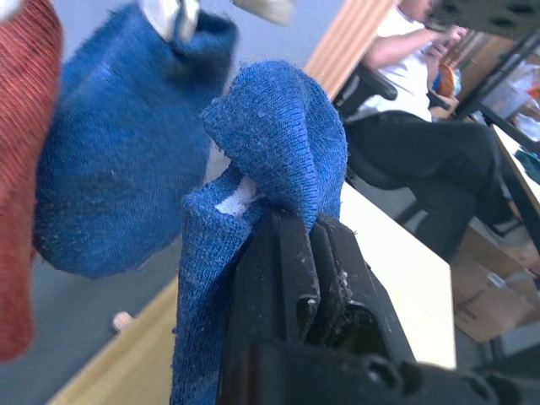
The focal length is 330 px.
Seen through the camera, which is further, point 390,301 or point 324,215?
point 324,215

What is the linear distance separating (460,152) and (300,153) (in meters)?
0.979

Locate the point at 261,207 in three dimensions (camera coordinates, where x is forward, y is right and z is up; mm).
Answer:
(94, -2, -1)

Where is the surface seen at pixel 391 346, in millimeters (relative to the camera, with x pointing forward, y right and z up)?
(58, 22, -25)

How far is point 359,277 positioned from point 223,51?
0.437 feet

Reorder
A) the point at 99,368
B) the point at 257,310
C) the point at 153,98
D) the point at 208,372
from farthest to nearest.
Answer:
the point at 99,368 → the point at 153,98 → the point at 208,372 → the point at 257,310

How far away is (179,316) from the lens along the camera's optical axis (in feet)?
0.267

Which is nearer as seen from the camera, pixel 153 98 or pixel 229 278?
pixel 229 278

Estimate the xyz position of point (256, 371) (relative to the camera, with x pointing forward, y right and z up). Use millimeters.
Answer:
(49, -2, -25)

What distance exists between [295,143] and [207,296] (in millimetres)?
43

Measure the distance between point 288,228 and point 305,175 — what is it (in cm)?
1.5

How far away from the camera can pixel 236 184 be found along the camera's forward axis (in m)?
0.097

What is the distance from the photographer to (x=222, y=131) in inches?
3.52

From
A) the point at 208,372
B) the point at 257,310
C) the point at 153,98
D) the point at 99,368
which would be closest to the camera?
the point at 257,310

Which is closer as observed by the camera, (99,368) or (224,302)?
(224,302)

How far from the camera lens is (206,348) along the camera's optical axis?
3.24 inches

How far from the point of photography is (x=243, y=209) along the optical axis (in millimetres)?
92

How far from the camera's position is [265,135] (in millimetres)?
86

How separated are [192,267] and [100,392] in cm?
26.0

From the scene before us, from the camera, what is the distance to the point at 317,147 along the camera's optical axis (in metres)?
0.100

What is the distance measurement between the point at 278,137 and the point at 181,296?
46 millimetres

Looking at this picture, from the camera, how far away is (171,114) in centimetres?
15.9

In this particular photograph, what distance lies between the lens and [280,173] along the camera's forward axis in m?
0.088
